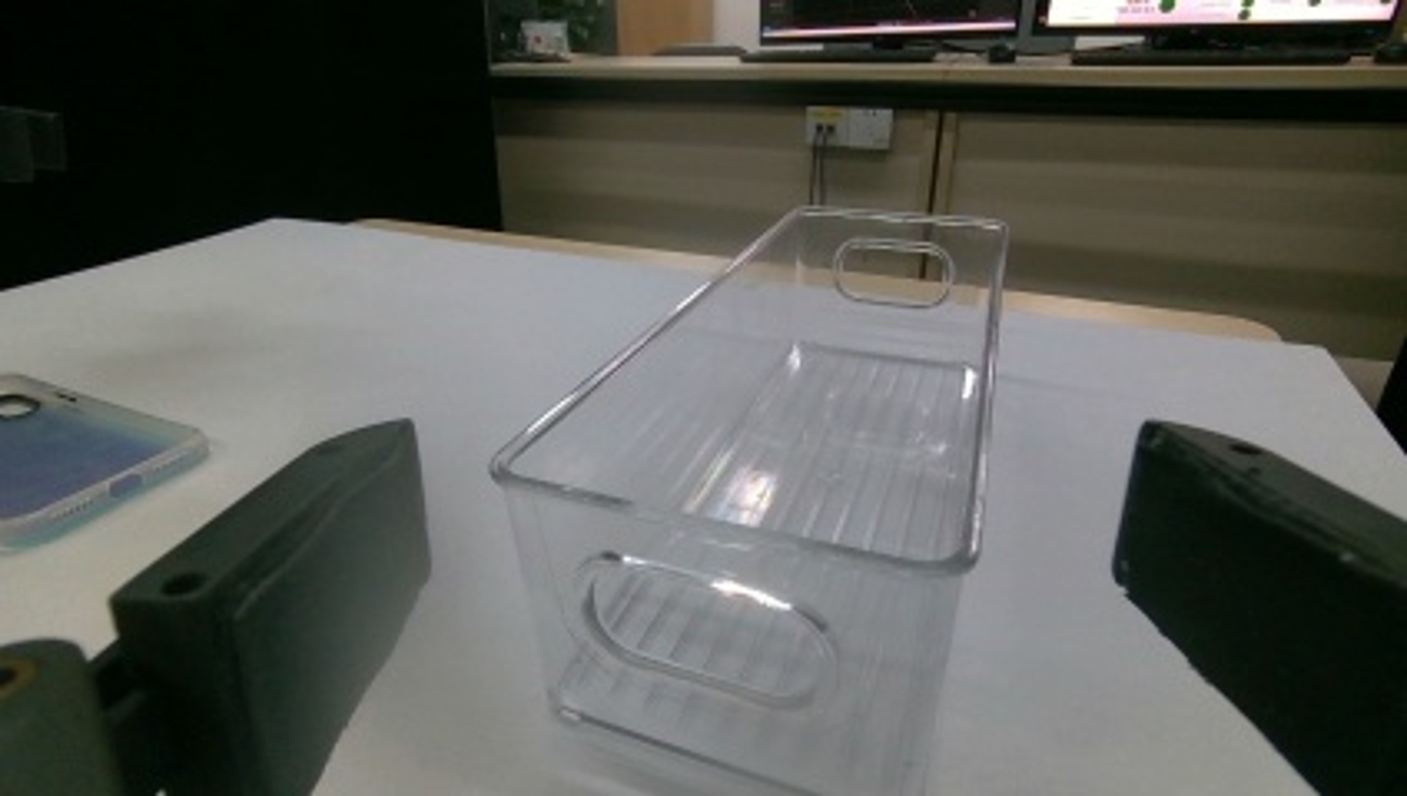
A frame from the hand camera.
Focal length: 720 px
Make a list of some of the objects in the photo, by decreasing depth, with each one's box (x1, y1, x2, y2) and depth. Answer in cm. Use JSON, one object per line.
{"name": "white power outlet", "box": [803, 106, 893, 149], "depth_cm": 143.8}
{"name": "blue phone case", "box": [0, 375, 209, 551], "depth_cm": 30.2}
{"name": "clear plastic bin", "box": [491, 209, 1005, 796], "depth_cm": 13.8}

